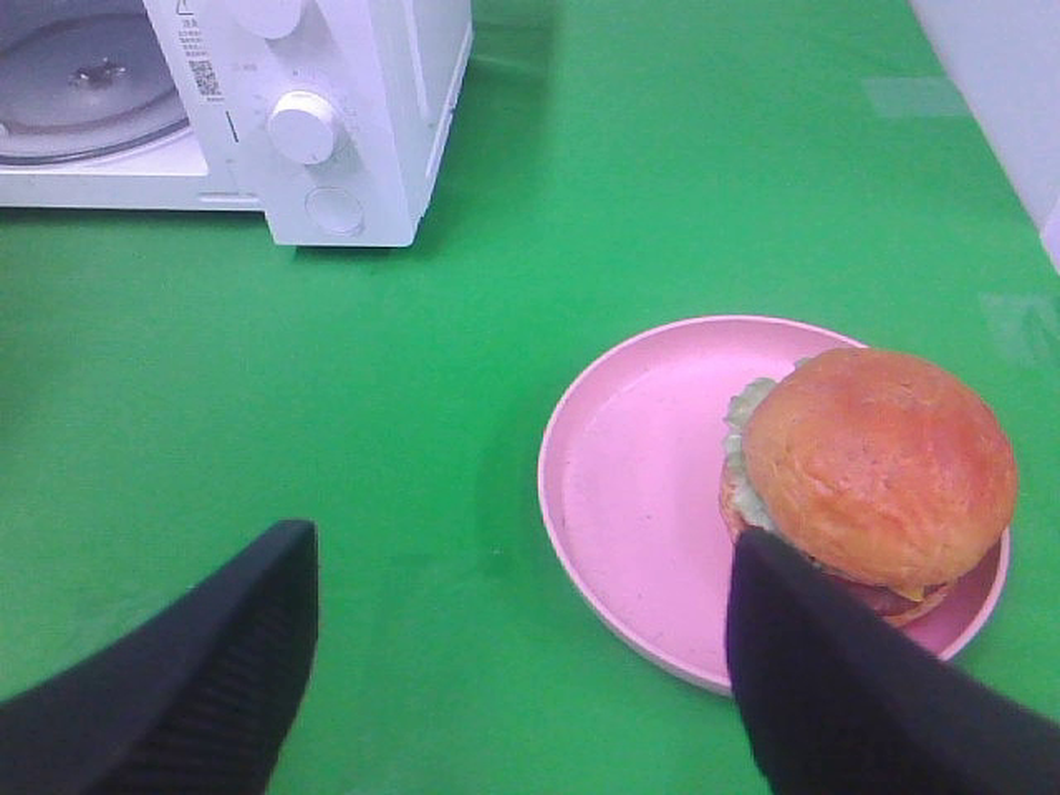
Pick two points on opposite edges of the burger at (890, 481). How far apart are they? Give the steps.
Physical size ≈ 11.7 cm
Edges: (739, 393), (996, 542)
Size in pixels = √((996 - 739)² + (542 - 393)²) = 297 px
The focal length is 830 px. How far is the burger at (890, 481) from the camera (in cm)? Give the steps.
Depth = focal length × physical size / size in pixels = 830 × 11.7 / 297 = 32.7 cm
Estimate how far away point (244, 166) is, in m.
0.485
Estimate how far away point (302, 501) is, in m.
0.417
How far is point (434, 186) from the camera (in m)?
0.589
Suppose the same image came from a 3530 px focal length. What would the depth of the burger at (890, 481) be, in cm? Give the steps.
Depth = focal length × physical size / size in pixels = 3530 × 11.7 / 297 = 139.1 cm
